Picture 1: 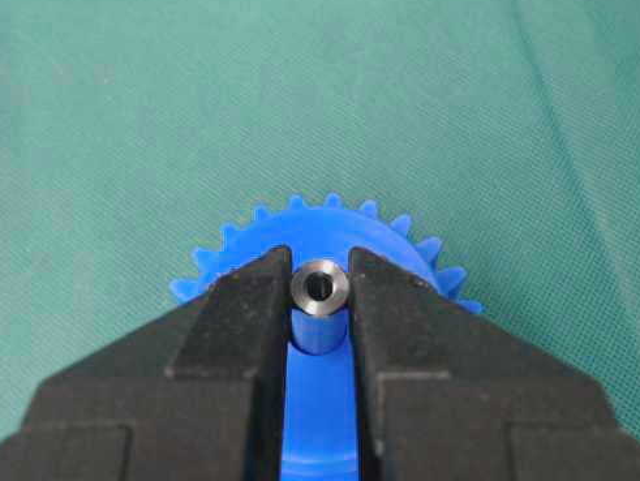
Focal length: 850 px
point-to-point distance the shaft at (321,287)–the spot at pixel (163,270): 103 mm
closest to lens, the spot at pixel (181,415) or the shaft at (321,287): The spot at pixel (181,415)
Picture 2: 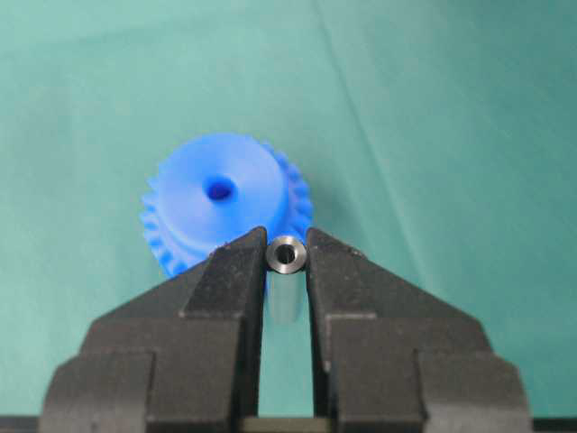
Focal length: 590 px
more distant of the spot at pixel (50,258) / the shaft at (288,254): The spot at pixel (50,258)
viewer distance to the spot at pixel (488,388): 78 mm
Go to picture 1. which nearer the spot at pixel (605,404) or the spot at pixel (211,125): The spot at pixel (605,404)
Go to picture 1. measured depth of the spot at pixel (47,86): 269 mm
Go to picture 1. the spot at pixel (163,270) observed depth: 242 mm
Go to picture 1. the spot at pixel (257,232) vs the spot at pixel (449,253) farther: The spot at pixel (449,253)
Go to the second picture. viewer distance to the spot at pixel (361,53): 353 mm
